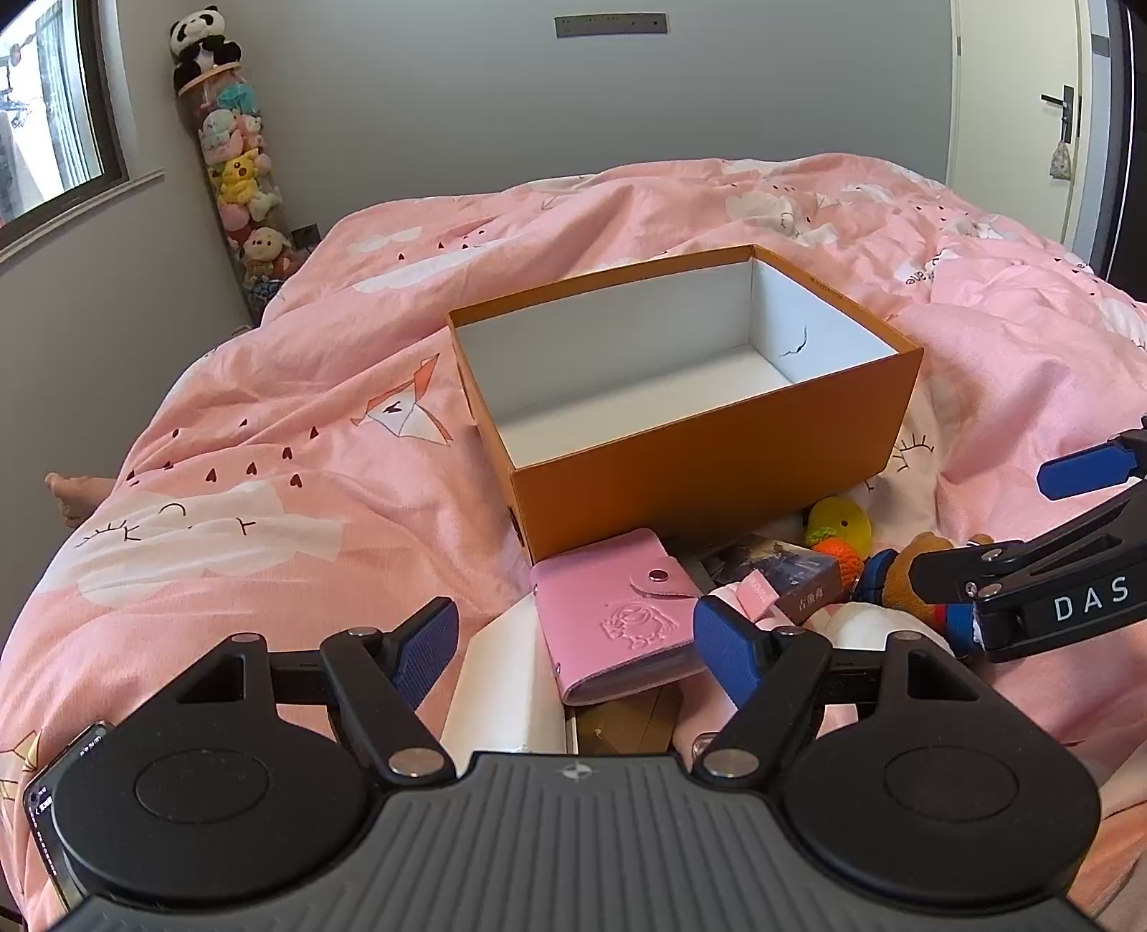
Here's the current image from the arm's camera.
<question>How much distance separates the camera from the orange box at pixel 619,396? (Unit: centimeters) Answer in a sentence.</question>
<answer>Measured from the camera, the orange box at pixel 619,396 is 49.4 centimeters away.</answer>
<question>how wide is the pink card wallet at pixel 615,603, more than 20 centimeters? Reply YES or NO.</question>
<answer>NO</answer>
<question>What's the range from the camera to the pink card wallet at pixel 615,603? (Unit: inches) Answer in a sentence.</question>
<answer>Along the camera's viewing axis, the pink card wallet at pixel 615,603 is 10.1 inches out.</answer>
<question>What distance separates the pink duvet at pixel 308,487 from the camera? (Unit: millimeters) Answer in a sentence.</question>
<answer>The range from the camera to the pink duvet at pixel 308,487 is 378 millimeters.</answer>
